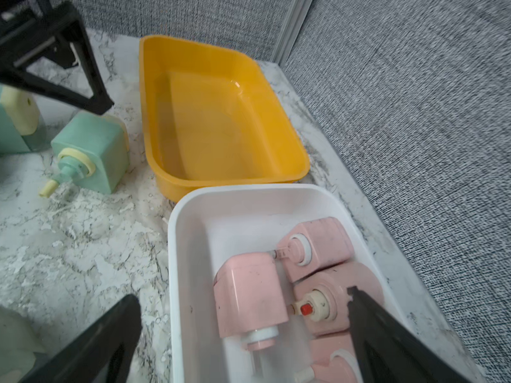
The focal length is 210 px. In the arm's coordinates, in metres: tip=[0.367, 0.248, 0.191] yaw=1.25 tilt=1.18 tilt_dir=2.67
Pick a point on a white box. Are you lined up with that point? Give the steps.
White box: pixel (174, 265)
Going straight down, the gripper lands at: (189, 346)
Offset right in the image ≈ -0.032 m
Offset up in the image ≈ 0.053 m
Image right, in the arm's axes = (cos(yaw), sin(yaw)) = (cos(1.25), sin(1.25)) = (0.315, 0.949)
Image up, in the arm's axes = (-sin(yaw), cos(yaw)) = (-0.949, 0.315)
Move = offset right × image right + offset up × image up = -0.032 × (0.315, 0.949) + 0.053 × (-0.949, 0.315) = (-0.060, -0.014) m
New position = tip + move = (0.367, 0.248) + (-0.060, -0.014) = (0.307, 0.234) m
Distance to move = √((-0.060)² + (-0.014)²) = 0.062 m
Lined up (within 0.02 m)? 0.062 ≥ 0.02, so no
